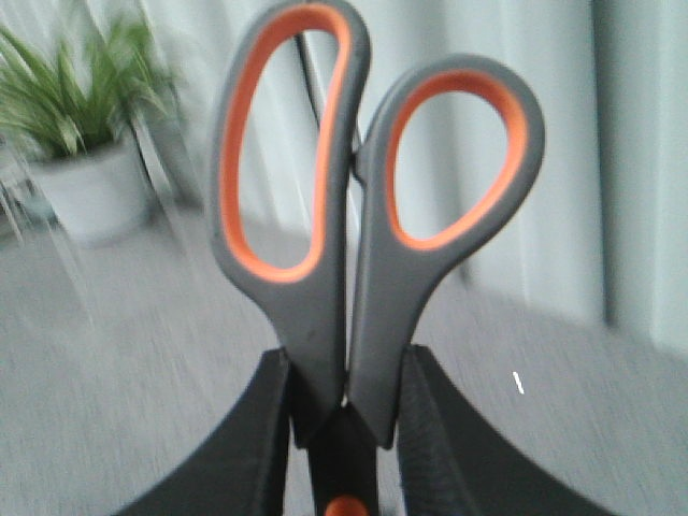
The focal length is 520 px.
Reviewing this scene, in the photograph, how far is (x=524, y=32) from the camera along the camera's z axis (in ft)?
1.333

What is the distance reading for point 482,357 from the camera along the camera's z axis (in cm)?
47.2

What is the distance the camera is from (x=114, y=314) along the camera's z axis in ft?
2.168

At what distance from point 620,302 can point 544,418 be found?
15.8 cm

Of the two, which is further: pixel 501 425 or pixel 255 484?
pixel 501 425

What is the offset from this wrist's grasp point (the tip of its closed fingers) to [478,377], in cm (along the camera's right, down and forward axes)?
(11.1, 8.0, 33.2)

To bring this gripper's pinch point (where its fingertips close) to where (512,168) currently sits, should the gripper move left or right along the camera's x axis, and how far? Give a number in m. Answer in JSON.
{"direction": "right", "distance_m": 0.033}

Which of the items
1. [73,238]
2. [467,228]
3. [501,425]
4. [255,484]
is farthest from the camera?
[73,238]

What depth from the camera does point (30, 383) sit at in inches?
22.04

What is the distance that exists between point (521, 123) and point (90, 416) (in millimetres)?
503

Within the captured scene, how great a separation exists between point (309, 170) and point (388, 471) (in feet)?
1.402

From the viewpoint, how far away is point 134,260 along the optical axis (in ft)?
2.628

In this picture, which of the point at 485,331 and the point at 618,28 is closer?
the point at 618,28

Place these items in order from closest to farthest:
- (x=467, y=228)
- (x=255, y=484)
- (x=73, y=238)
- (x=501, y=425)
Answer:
(x=255, y=484) → (x=467, y=228) → (x=501, y=425) → (x=73, y=238)

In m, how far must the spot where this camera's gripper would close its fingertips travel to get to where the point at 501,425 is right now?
0.324

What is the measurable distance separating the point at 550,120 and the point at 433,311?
219 millimetres

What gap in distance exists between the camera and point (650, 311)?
1.485 ft

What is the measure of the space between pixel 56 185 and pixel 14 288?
0.167 meters

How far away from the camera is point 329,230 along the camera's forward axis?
0.107 m

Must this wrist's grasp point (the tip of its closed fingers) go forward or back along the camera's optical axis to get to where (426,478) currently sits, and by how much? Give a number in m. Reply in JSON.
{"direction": "back", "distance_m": 0.032}

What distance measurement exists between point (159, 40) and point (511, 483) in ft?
2.708

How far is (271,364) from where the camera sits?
4.11 inches

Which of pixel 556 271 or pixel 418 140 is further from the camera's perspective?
pixel 418 140

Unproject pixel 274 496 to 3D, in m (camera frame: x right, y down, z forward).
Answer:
(-0.011, 0.039, 0.082)

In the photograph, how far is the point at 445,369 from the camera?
1.531 ft

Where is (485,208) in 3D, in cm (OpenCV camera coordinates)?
(2.8, -0.8, 10.9)

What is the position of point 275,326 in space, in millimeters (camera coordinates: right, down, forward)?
(-15, 16, 108)
